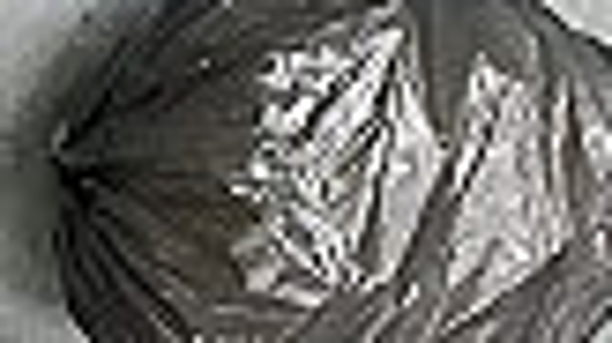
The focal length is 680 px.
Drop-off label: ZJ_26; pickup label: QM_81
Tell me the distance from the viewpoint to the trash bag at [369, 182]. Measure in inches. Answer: 12.4 inches
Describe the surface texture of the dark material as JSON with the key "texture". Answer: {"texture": "wrinkled and creased"}
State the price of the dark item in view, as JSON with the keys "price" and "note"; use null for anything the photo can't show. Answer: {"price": null, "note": "The price can't be told from the photo."}
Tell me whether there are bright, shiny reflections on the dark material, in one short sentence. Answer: Yes, the dark material has bright, shiny reflections.
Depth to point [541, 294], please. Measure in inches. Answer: 15.4 inches
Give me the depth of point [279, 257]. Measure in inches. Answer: 11.6 inches
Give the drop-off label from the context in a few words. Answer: Drop-off label ZJ_26
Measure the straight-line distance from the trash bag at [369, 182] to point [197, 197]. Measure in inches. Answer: 3.1 inches
